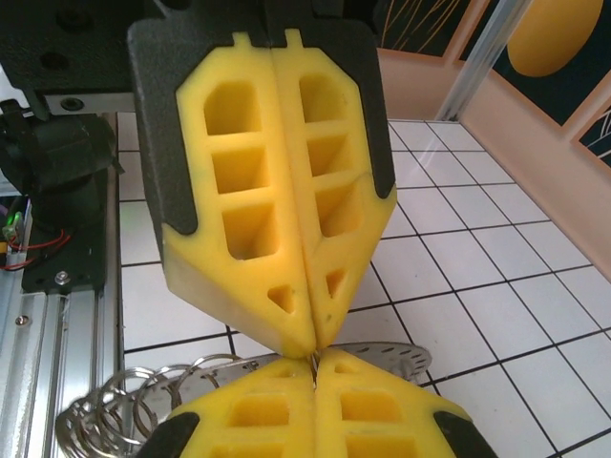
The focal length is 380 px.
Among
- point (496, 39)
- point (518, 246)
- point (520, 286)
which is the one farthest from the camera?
point (496, 39)

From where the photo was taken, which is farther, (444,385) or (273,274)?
(444,385)

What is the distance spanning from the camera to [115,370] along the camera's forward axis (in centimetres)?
33.2

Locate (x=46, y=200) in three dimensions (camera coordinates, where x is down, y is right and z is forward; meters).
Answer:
(-0.031, -0.250, 0.361)

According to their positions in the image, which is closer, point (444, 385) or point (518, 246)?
point (444, 385)

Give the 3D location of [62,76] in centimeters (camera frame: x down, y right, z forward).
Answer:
(-3.8, -5.9, 9.1)

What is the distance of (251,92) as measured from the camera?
7.2 centimetres

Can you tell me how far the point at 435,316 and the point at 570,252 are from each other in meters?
0.330

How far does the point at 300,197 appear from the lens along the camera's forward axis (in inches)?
2.95

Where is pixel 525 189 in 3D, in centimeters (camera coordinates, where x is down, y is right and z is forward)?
(-8.4, 42.6, 72.4)

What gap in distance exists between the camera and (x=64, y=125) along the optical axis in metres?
0.324

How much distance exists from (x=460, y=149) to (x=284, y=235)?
784mm

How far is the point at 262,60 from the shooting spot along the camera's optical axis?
7.2 centimetres

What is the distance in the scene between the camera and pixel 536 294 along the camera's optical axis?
53.3 cm

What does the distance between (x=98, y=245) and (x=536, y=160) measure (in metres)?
0.766

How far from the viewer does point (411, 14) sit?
0.702m

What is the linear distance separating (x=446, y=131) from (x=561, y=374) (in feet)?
1.724

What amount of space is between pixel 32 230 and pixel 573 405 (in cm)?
62.6

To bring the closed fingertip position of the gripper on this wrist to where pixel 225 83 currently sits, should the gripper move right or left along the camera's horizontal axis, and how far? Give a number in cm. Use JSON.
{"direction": "left", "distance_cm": 1.7}

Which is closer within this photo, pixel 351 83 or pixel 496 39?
pixel 351 83

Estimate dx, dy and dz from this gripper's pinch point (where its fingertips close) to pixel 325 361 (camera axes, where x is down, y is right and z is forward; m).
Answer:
(-0.006, 0.002, -0.010)

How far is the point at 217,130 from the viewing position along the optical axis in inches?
3.06

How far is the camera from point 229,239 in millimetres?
79

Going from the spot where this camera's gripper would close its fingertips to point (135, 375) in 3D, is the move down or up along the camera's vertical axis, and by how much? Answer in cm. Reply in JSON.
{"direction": "down", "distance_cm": 8.4}

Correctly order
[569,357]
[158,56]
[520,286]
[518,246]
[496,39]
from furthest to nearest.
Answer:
[496,39] > [518,246] > [520,286] > [569,357] > [158,56]

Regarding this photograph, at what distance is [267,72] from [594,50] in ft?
2.587

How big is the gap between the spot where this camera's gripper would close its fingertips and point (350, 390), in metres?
0.024
